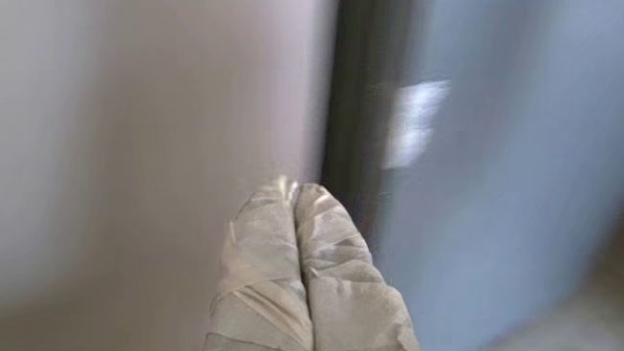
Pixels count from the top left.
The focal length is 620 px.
Question: Okay, point (419, 278) versus point (211, 223): which one's closer to the camera? Reply in plain English.
Answer: Point (211, 223) is closest.

Question: Which of these two is further from the camera: point (509, 282), point (295, 2)? Reply in plain English.
Answer: My answer is point (509, 282).

Question: Find the distance between point (261, 83) and point (35, 350). A rough figure will do. Reply in plain English.
Answer: 359mm or so.

Question: Depth to point (261, 83), please. A rough figure will do. Reply in plain English.
Answer: About 609mm.

Question: More than 490mm between the camera and point (35, 350)? Return a boolean.
Answer: true

